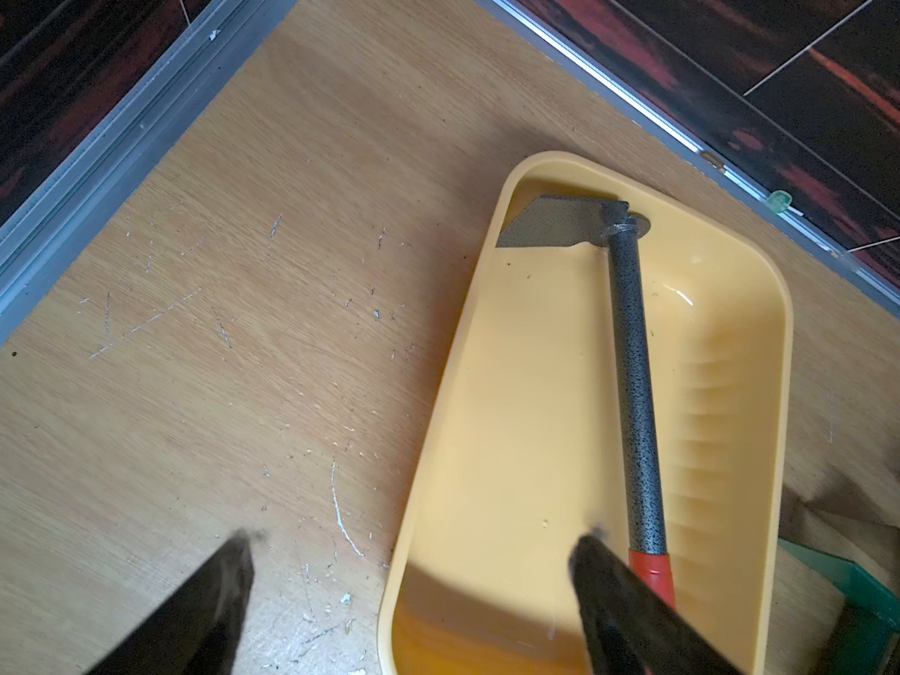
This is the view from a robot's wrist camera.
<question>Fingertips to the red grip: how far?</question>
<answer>24.8 centimeters</answer>
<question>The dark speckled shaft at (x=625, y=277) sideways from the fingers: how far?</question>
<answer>right 17.4 centimeters</answer>
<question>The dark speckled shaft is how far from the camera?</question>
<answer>29.6 centimeters</answer>
